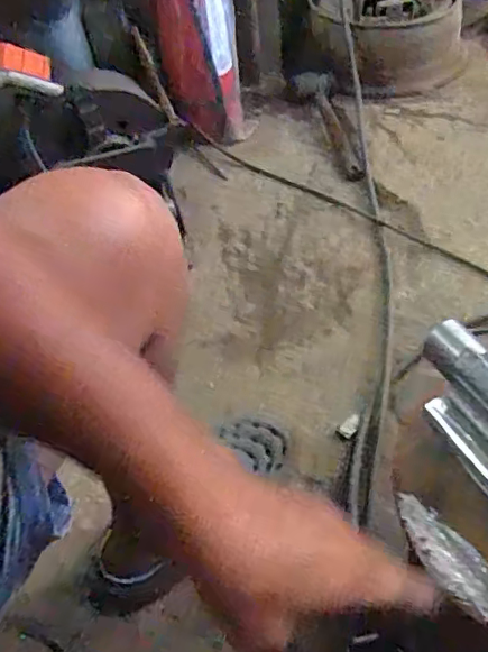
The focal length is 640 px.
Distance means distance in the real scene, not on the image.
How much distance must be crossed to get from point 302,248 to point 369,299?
0.163m

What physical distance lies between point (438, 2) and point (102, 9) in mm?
887

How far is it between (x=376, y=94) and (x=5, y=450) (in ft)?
4.368

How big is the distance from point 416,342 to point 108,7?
83.1 cm

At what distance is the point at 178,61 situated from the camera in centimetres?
125.0

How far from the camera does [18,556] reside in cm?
46.2

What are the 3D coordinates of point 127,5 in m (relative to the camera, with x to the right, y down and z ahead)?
(-0.222, -0.607, 1.163)

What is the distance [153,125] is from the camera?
3.787ft

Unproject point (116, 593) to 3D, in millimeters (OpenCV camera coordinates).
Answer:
(-141, 295, 756)

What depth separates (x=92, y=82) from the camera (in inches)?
44.50

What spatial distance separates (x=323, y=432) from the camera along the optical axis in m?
0.895

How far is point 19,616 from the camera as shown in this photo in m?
0.751

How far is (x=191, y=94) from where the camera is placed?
131.0cm

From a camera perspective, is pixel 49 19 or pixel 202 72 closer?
pixel 49 19

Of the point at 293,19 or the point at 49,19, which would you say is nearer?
the point at 49,19

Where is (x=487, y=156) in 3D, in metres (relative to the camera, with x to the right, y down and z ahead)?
(0.509, -0.353, 1.268)

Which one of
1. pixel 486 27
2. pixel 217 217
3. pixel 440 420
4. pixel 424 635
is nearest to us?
pixel 440 420

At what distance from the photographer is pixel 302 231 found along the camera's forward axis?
45.84 inches

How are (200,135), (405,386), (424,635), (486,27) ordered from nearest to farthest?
(424,635)
(405,386)
(200,135)
(486,27)

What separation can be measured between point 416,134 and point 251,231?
46.9 centimetres

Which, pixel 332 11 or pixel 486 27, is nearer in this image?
pixel 332 11

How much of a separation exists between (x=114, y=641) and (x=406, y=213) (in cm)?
83.5

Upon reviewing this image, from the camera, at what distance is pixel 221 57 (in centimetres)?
126.8
